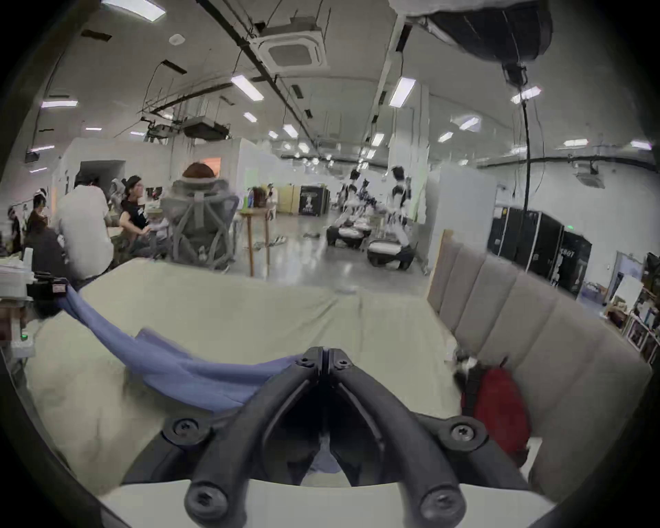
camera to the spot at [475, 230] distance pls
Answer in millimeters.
The spot at [475, 230] sits about 2425 millimeters away.
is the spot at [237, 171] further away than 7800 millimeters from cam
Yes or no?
No.
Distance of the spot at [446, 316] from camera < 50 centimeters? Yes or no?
No.
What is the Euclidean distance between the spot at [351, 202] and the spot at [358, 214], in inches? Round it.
That's roughly 16 inches.
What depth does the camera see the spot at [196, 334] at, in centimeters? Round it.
Around 51 centimeters.
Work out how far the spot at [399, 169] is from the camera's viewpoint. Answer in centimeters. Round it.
251 centimeters, roughly.
